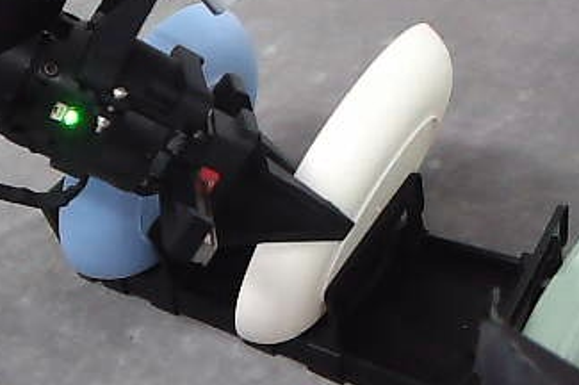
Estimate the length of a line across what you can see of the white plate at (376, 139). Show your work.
True span ≈ 18.0 cm
Edges: (244, 338), (441, 41)
Span in the image = √((441 − 244)² + (338 − 41)²) = 356 px
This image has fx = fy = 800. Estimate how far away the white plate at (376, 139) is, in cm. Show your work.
Distance from the camera = focal length × true span / span in the image = 800 × 18.0 / 356 = 40.4 cm
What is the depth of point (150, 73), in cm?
33.2
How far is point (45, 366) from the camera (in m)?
0.55
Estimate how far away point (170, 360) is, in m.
0.52
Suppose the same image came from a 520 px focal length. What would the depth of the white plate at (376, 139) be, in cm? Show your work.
Distance from the camera = focal length × true span / span in the image = 520 × 18.0 / 356 = 26.3 cm
